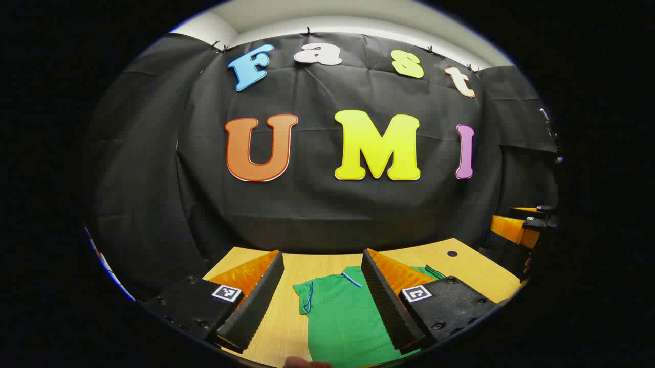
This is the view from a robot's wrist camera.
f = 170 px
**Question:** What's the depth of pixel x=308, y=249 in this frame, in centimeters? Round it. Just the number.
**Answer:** 61

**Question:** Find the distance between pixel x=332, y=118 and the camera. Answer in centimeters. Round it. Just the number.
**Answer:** 55

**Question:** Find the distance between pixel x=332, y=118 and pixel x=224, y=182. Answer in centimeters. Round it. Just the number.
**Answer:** 50

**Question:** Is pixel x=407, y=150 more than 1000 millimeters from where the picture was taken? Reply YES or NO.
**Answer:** NO.

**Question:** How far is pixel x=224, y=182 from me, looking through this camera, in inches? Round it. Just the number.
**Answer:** 22

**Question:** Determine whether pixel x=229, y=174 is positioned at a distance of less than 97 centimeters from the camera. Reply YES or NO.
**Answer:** YES.

